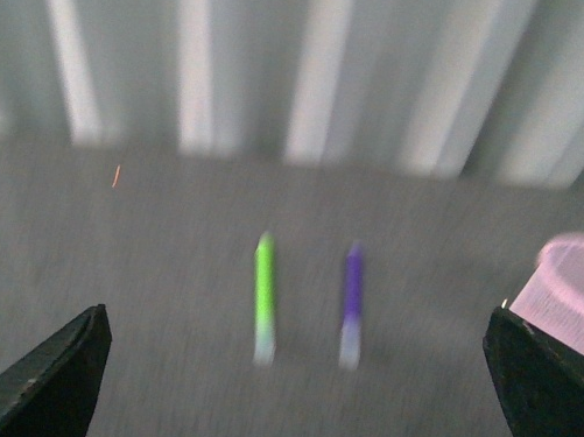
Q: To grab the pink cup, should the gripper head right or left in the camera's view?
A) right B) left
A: A
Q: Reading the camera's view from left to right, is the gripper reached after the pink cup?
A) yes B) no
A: B
